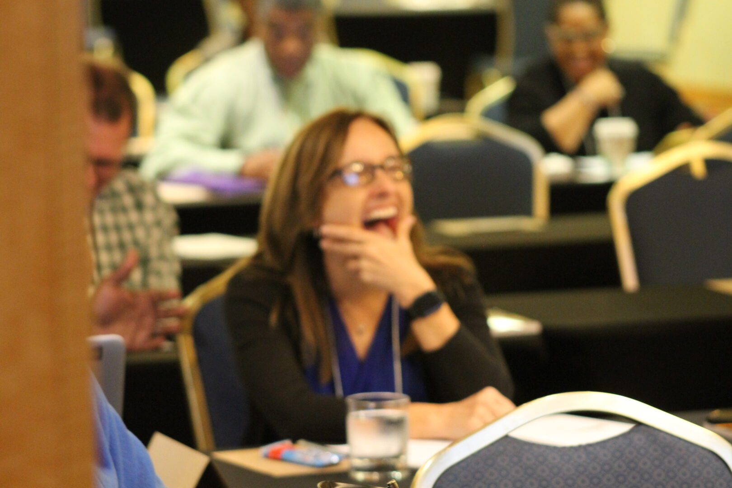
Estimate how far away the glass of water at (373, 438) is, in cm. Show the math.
Endpoints: (378, 392), (378, 484)
True span ≈ 12.1 cm
Span in the image = 484 - 392 = 92 px
Focal length ≈ 2110 px
Depth = focal length · true span / span in the image = 2110 · 12.1 / 92 = 277.5 cm
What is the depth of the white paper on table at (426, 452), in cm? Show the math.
Endpoints: (407, 443), (451, 443)
True span ≈ 6.1 cm
Span in the image = 451 - 407 = 44 px
Depth = focal length · true span / span in the image = 2110 · 6.1 / 44 = 292.5 cm
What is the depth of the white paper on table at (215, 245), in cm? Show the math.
Endpoints: (173, 247), (256, 247)
True span ≈ 23.7 cm
Span in the image = 256 - 173 = 83 px
Depth = focal length · true span / span in the image = 2110 · 23.7 / 83 = 602.5 cm
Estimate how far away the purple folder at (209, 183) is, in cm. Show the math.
Endpoints: (169, 174), (263, 190)
True span ≈ 32.8 cm
Span in the image = √((263 - 169)² + (190 - 174)²) = 95 px
Depth = focal length · true span / span in the image = 2110 · 32.8 / 95 = 728.5 cm
